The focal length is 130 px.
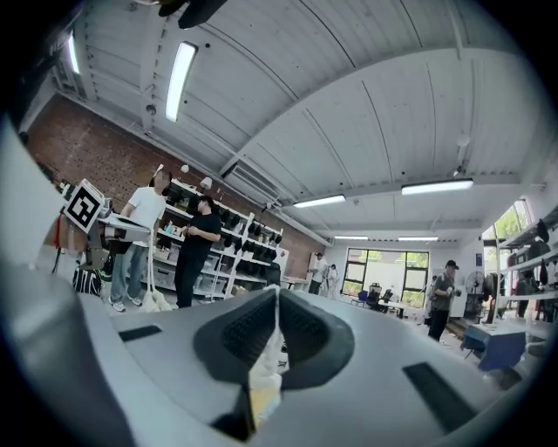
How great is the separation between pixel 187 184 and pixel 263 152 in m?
1.67

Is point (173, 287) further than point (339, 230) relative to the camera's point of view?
No

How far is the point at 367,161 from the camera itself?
1.78 metres

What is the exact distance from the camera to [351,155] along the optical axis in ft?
5.87

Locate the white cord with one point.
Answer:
(263, 371)

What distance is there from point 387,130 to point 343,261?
14.969 ft

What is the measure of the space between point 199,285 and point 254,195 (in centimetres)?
245.5

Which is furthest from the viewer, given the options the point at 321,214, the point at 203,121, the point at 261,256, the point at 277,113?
the point at 321,214

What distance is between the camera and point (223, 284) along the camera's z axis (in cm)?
239.5

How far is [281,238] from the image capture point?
11.249 feet

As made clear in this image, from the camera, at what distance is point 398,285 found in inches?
133.04

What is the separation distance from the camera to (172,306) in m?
1.47

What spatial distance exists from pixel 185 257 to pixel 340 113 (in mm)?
2711

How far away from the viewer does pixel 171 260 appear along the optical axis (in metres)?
1.82

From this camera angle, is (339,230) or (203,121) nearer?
(203,121)

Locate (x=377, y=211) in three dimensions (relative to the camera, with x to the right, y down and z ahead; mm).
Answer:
(2515, -336, 2965)

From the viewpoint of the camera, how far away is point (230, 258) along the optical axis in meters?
2.64

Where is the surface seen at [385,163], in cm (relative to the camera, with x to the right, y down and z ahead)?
(166.2, -97.1, 165.3)
